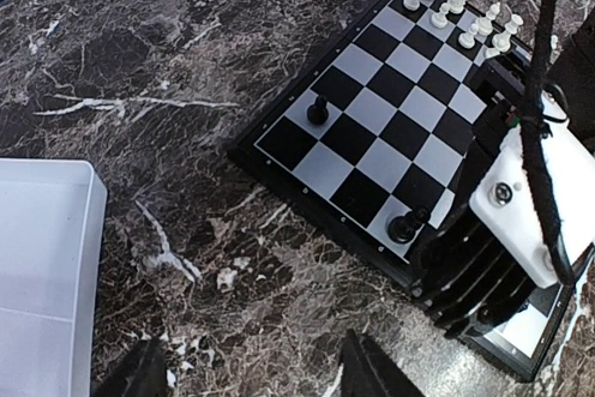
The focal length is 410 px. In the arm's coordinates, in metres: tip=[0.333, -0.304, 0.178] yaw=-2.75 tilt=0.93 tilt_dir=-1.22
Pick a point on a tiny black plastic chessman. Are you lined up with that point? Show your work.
Tiny black plastic chessman: pixel (317, 112)
Going straight down, the gripper lands at: (242, 353)
Gap right in the picture ≈ 0.054 m
Gap up in the picture ≈ 0.159 m
Picture right, in the arm's axes = (cos(yaw), sin(yaw)) = (cos(-2.75), sin(-2.75)) = (-0.924, -0.382)
Picture up, in the arm's axes = (-sin(yaw), cos(yaw)) = (0.382, -0.924)
Move = gap right × picture right + gap up × picture up = 0.054 × (-0.924, -0.382) + 0.159 × (0.382, -0.924) = (0.011, -0.168) m
New position = tip + move = (0.333, -0.304) + (0.011, -0.168) = (0.344, -0.472) m
Distance to move = √(0.011² + (-0.168)²) = 0.168 m
Lined up (within 0.02 m)? 0.168 ≥ 0.02, so no
